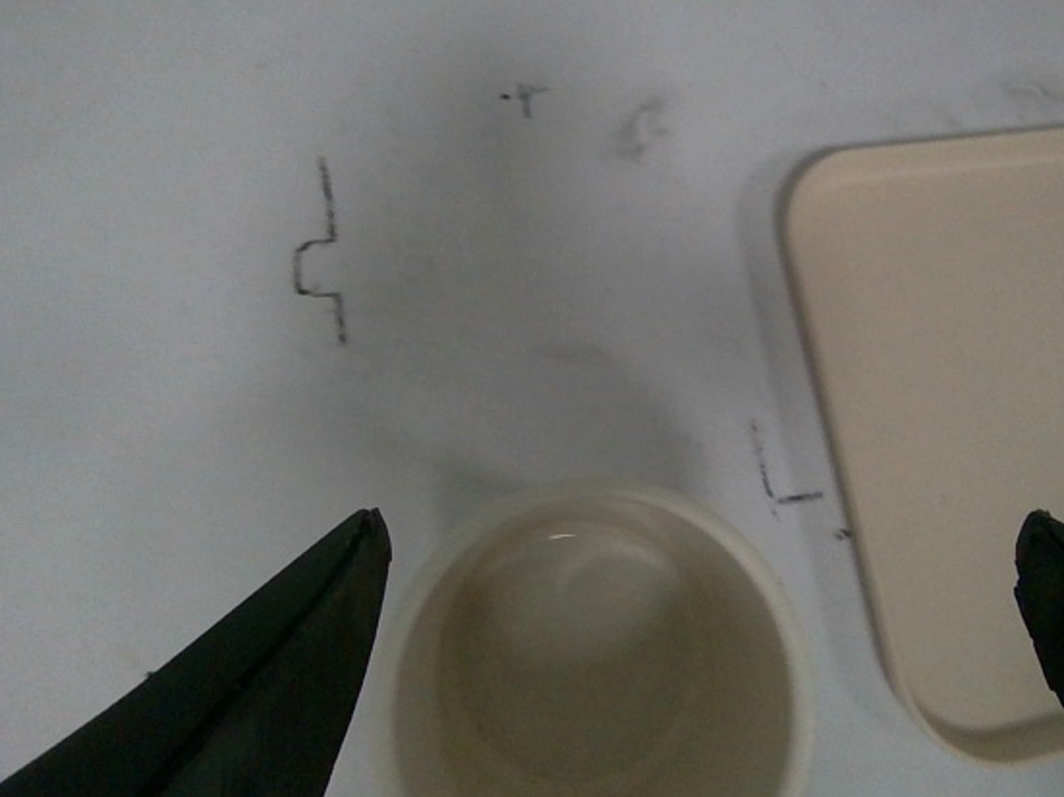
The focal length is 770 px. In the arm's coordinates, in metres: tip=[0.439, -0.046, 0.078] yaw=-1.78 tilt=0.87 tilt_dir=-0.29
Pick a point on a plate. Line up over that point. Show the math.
Plate: pixel (1043, 423)
Spot straight below the gripper: (584, 581)
Gap right in the image ≈ 0.165 m
Gap up in the image ≈ 0.060 m
Image right, in the arm's axes = (cos(yaw), sin(yaw)) = (cos(-1.78), sin(-1.78)) = (-0.208, -0.978)
Image up, in the arm's axes = (-sin(yaw), cos(yaw)) = (0.978, -0.208)
Move = gap right × image right + gap up × image up = 0.165 × (-0.208, -0.978) + 0.060 × (0.978, -0.208) = (0.024, -0.174) m
Goal = tip + move = (0.439, -0.046) + (0.024, -0.174) = (0.463, -0.220) m
Length of the move = √(0.024² + (-0.174)²) = 0.176 m
Lined up already (within 0.02 m)? 0.176 ≥ 0.02, so no
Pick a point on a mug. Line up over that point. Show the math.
Mug: pixel (601, 655)
Spot straight below the gripper: (584, 581)
Gap right in the image ≈ 0.007 m
Gap up in the image ≈ -0.022 m
Image right, in the arm's axes = (cos(yaw), sin(yaw)) = (cos(-1.78), sin(-1.78)) = (-0.208, -0.978)
Image up, in the arm's axes = (-sin(yaw), cos(yaw)) = (0.978, -0.208)
Move = gap right × image right + gap up × image up = 0.007 × (-0.208, -0.978) + (-0.022) × (0.978, -0.208) = (-0.023, -0.002) m
Goal = tip + move = (0.439, -0.046) + (-0.023, -0.002) = (0.416, -0.048) m
Length of the move = √((-0.023)² + (-0.002)²) = 0.023 m
Lined up already (within 0.02 m)? 0.023 ≥ 0.02, so no
